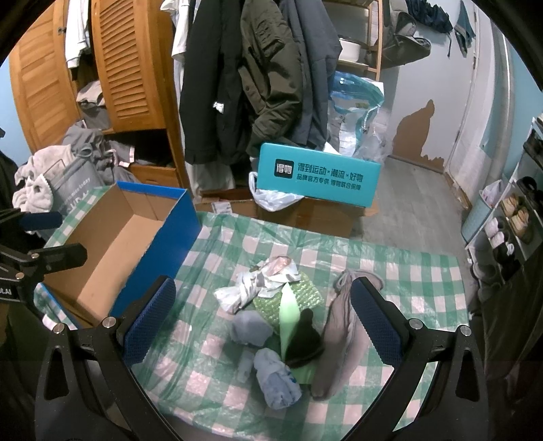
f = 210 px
camera-to-point at (x=375, y=329) distance (cm): 7.3
the point at (x=165, y=210) camera depth (cm): 42.0
the point at (x=432, y=265) depth estimate (cm): 33.8
the point at (x=209, y=231) depth (from camera) (cm): 42.9
